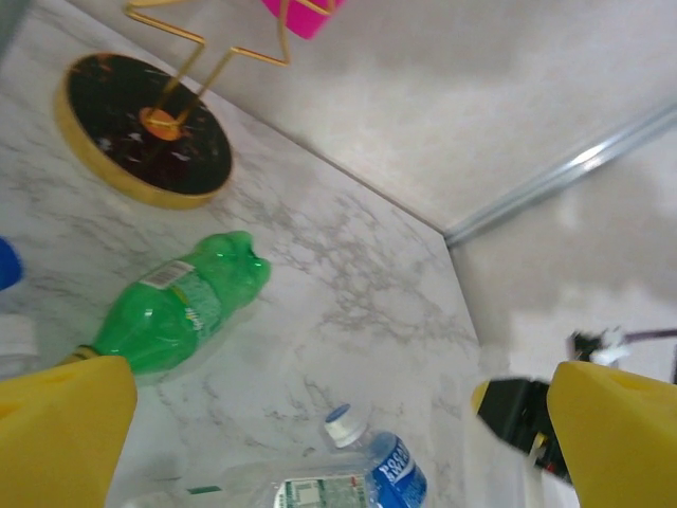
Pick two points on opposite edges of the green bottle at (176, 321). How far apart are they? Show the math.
Real span: about 5.4 cm
Edge pixels: (140, 281), (198, 346)
Apparent span = sqrt((198 - 140)^2 + (346 - 281)^2) = 87 px
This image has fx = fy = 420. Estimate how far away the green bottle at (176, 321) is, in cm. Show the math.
Distance from the camera = focal length * real span / apparent span = 420 * 5.4 / 87 = 26.1 cm
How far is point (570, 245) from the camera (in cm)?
69.5
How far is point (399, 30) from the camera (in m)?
0.466
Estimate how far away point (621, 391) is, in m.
0.075
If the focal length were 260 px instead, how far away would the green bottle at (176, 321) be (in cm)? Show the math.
Distance from the camera = focal length * real span / apparent span = 260 * 5.4 / 87 = 16.1 cm
